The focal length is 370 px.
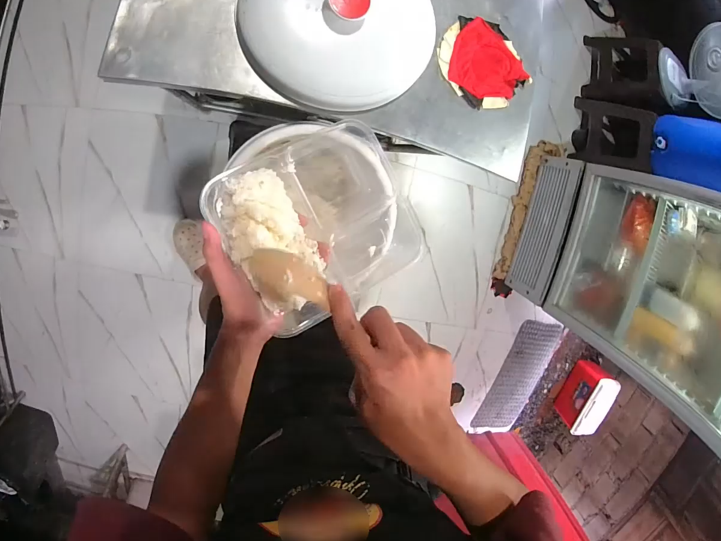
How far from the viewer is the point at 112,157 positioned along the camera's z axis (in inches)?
40.28

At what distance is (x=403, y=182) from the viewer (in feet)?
4.48

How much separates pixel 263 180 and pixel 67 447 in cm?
197.8

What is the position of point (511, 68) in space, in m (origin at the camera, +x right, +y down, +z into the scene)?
(0.253, -0.305, 0.483)

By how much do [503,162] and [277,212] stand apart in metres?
0.40

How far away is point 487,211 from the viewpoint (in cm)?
148.8

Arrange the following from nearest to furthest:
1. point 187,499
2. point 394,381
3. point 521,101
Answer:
point 394,381 → point 187,499 → point 521,101

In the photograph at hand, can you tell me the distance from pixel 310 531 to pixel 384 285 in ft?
4.04

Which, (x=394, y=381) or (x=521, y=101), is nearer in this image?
(x=394, y=381)

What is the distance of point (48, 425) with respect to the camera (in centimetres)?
121.9

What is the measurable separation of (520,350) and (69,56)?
7.777 ft

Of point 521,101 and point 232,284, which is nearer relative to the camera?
point 232,284

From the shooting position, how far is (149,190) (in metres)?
1.11

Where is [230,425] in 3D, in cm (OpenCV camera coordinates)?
(-14.1, 18.0, 37.7)

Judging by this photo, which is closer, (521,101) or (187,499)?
(187,499)

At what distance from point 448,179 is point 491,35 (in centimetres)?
93.7

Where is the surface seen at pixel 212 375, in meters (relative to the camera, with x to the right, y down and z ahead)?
(-0.156, 0.116, 0.365)

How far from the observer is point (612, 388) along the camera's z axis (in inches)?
81.77

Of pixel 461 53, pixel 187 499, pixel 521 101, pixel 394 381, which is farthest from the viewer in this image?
pixel 521 101

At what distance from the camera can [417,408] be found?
0.950 feet

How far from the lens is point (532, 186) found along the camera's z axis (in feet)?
4.68

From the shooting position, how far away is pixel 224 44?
387 millimetres

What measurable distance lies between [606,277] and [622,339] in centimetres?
22.9
